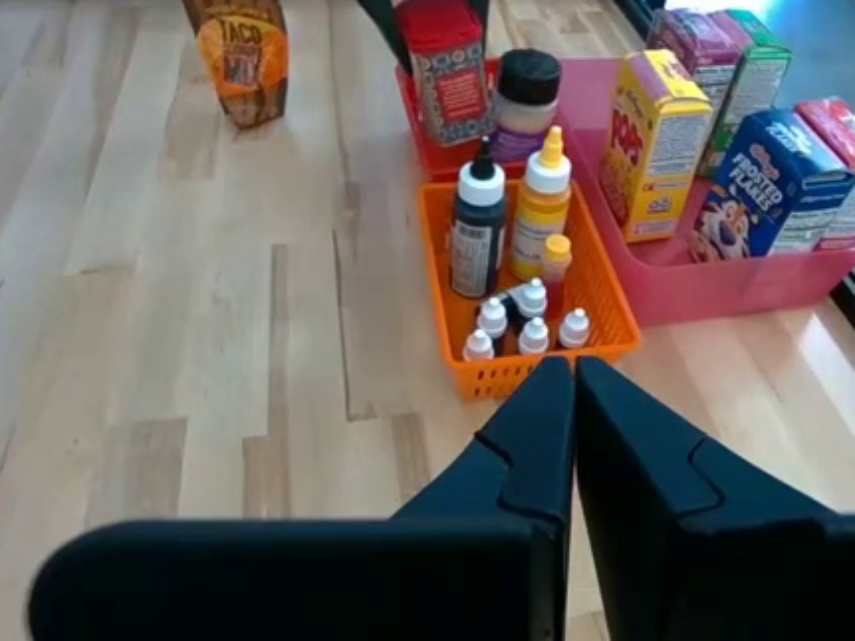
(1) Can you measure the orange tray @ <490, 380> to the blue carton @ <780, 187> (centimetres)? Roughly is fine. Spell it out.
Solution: twenty-one centimetres
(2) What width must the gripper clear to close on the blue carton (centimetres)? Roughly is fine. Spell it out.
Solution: eight centimetres
